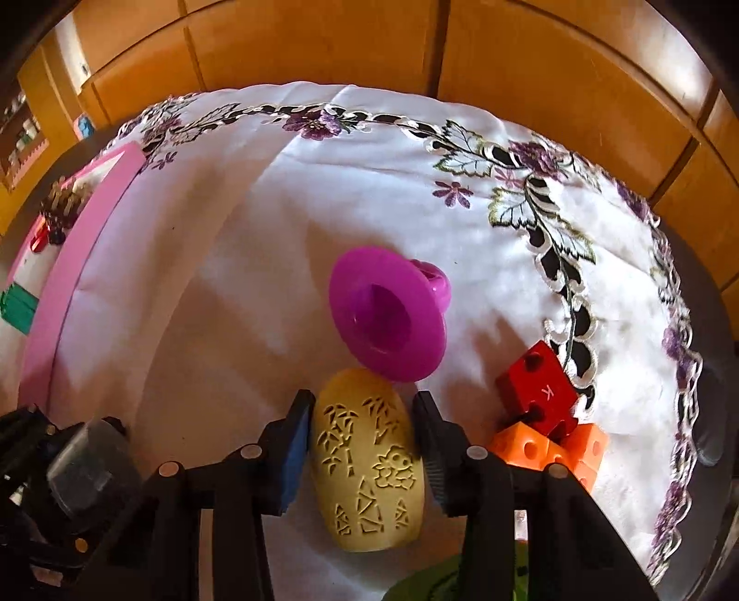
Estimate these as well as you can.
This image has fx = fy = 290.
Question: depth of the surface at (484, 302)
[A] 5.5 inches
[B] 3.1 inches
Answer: A

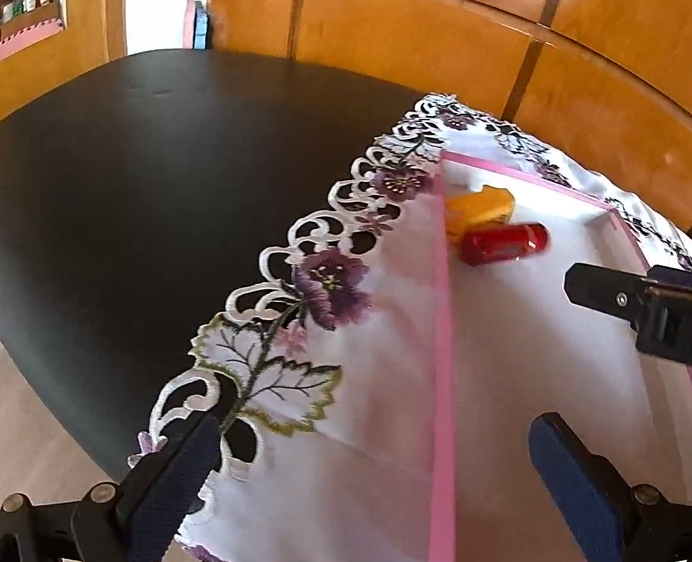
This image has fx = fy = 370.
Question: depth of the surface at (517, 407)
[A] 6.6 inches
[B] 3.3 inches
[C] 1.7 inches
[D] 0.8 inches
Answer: A

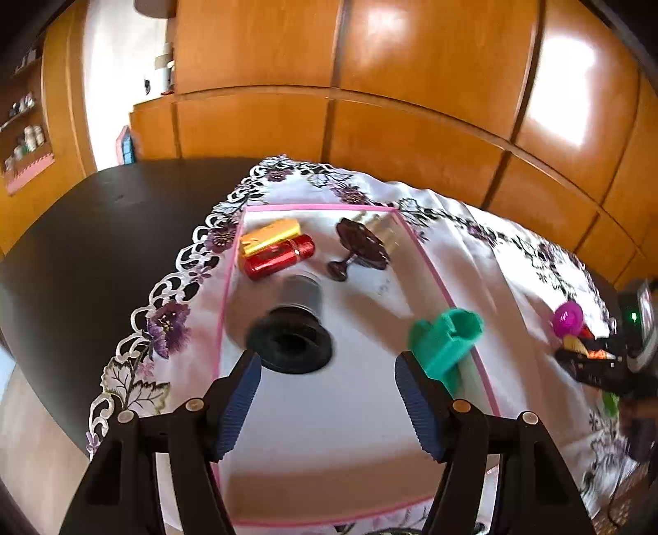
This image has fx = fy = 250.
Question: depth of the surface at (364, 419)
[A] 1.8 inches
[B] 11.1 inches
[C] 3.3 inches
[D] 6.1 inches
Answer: D

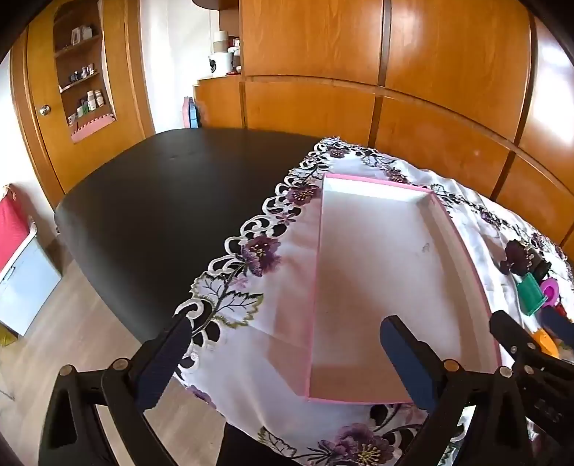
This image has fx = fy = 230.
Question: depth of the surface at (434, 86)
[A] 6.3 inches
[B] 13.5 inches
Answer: B

